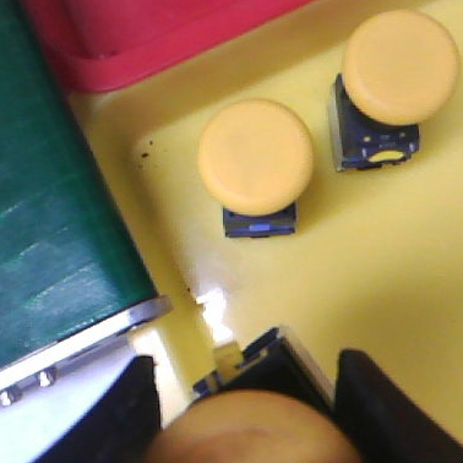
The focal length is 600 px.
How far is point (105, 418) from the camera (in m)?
0.088
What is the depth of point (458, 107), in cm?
27.2
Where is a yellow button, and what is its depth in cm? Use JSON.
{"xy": [401, 65], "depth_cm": 19.6}
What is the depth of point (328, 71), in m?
0.276
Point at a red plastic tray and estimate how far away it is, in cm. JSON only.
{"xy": [115, 17], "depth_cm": 28.0}
